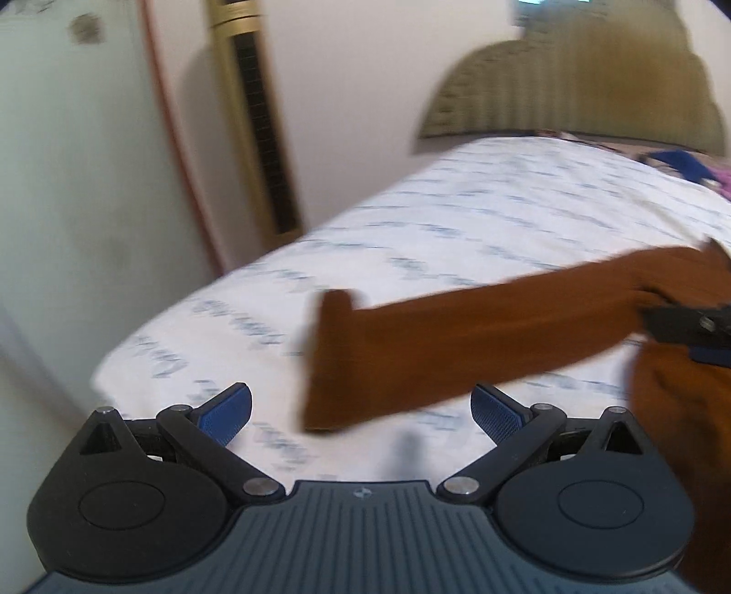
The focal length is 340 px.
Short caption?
Brown garment on a bed
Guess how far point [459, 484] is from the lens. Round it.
~6 cm
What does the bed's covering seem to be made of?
It seems to be made of fabric, perhaps cotton.
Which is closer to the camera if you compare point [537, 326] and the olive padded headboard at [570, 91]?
point [537, 326]
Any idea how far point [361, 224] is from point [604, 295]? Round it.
~28 cm
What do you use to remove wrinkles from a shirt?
An iron or a steamer
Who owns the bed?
I can't tell from the photo who owns it.
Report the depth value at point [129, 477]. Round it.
~5 cm
